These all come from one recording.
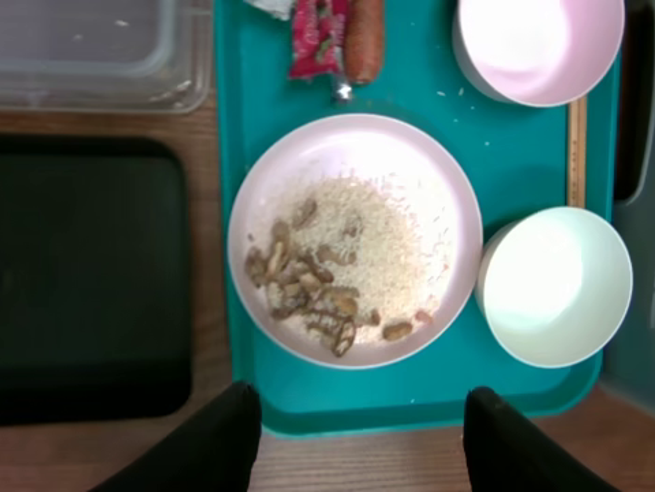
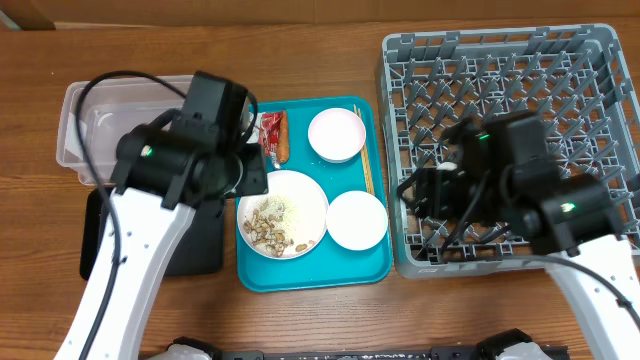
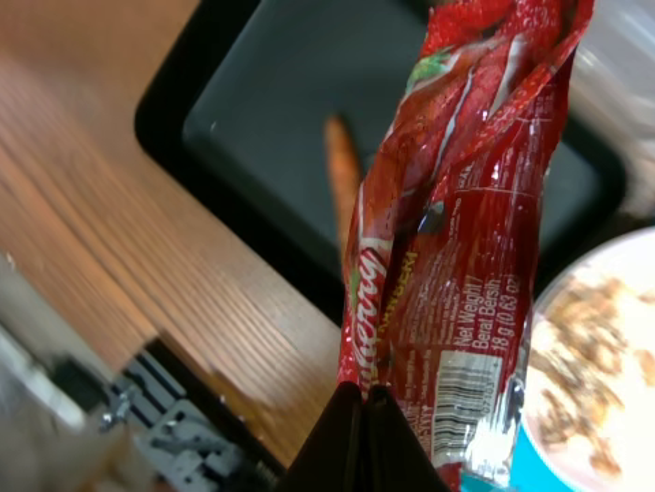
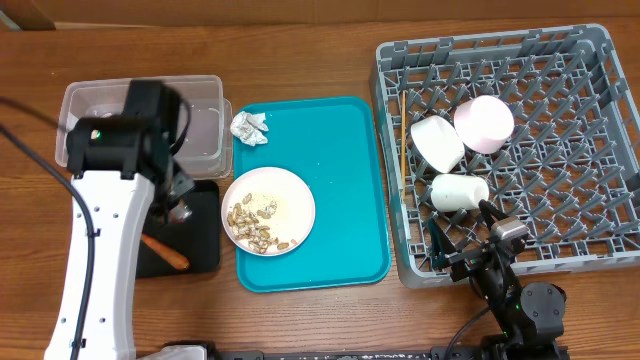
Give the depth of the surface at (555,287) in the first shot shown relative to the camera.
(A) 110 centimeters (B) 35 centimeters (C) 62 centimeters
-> B
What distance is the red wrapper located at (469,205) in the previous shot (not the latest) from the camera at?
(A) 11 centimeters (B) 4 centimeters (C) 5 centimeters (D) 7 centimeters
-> A
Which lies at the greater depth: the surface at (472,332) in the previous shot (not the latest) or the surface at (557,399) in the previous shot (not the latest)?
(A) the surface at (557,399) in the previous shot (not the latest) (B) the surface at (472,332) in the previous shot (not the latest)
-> A
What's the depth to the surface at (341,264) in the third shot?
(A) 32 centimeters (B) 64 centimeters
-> A
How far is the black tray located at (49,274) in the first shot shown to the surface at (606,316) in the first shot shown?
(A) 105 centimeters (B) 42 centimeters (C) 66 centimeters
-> B
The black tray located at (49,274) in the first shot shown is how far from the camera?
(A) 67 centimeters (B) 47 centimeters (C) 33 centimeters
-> C
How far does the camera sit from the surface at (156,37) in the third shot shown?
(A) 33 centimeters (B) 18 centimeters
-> A
